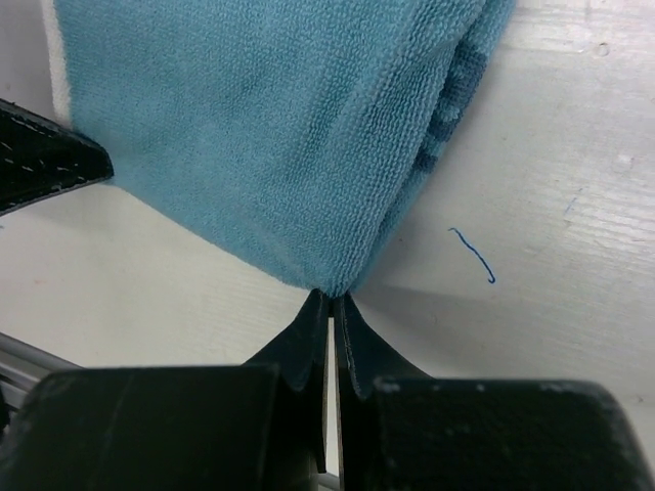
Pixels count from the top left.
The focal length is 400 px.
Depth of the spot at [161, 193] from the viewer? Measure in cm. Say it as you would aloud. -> Sixteen centimetres
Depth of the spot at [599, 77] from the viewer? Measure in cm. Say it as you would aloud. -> Eleven centimetres
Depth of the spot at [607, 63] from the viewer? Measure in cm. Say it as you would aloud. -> Ten centimetres
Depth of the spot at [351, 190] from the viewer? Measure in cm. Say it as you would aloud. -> Twelve centimetres
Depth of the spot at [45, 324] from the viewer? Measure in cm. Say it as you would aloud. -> Twenty-five centimetres
